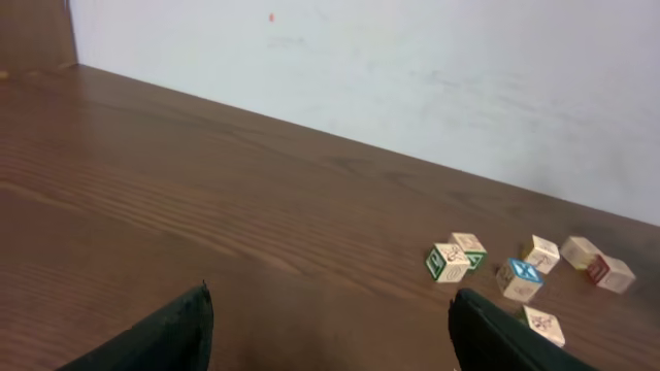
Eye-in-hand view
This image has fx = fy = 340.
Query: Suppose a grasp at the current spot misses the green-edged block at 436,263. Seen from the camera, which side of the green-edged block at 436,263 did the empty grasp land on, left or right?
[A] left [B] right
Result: [A]
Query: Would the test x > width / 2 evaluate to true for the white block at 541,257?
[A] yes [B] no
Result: [A]
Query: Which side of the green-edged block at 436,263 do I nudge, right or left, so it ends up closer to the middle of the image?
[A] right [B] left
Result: [A]
